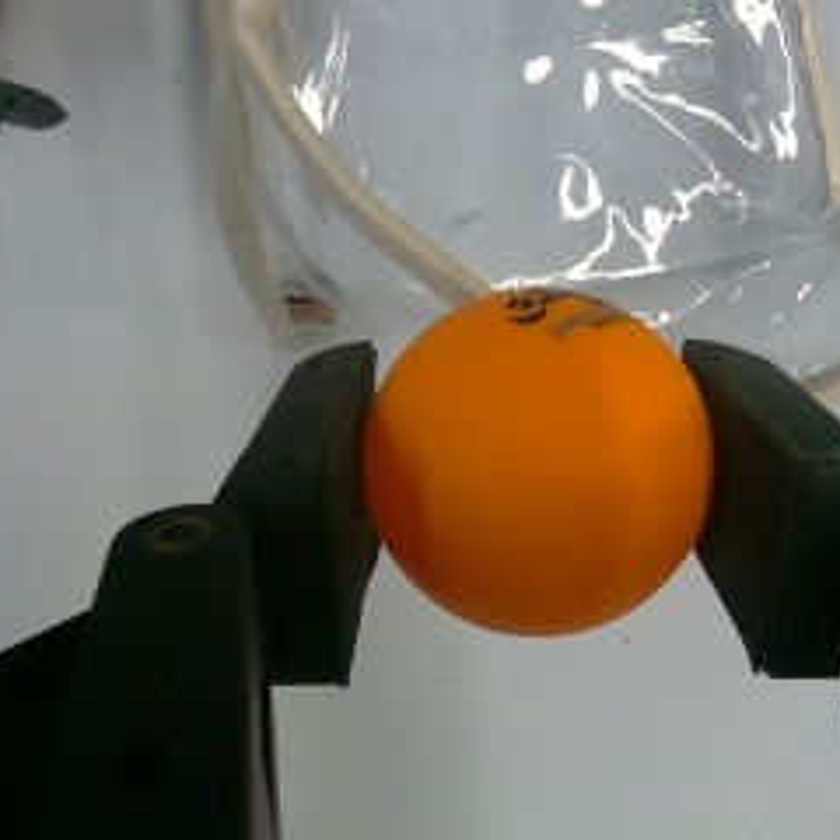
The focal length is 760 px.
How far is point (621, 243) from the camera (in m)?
0.325
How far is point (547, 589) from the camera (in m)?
0.087
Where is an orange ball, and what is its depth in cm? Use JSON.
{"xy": [540, 442], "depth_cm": 8.6}
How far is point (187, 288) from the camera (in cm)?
33.1
